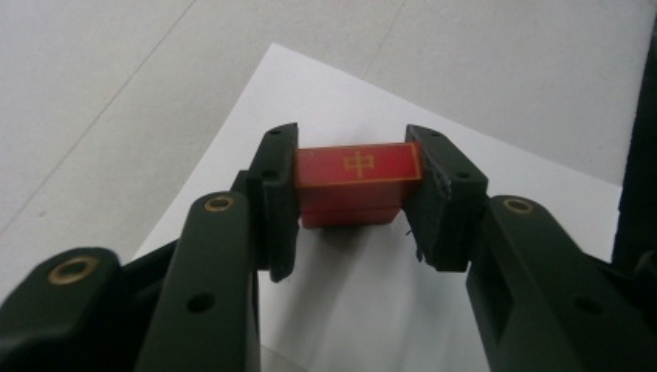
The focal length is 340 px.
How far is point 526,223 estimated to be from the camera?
65 millimetres

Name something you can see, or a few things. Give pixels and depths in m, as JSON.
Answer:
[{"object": "red block", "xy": [352, 182], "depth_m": 0.076}]

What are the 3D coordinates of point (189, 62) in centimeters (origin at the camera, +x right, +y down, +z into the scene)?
(-6.1, -5.5, 14.8)

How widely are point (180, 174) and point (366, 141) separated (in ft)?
0.24

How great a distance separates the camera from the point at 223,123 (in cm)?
13.7

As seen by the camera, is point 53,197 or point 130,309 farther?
point 53,197

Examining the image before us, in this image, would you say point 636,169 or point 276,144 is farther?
point 636,169

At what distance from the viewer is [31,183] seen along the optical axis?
0.13 metres

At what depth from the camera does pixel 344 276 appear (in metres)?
0.12

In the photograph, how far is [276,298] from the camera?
0.373 ft

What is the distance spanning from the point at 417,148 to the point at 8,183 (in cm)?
15.3

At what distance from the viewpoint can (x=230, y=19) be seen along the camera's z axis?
0.16 m

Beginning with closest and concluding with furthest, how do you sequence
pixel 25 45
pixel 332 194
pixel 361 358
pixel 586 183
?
pixel 332 194 → pixel 361 358 → pixel 586 183 → pixel 25 45

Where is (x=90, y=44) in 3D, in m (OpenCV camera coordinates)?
(-0.109, -0.065, 0.152)

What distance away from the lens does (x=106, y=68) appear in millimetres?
147

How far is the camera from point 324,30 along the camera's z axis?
0.504 feet

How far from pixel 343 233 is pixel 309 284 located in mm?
21

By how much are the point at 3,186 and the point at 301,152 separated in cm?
12.9
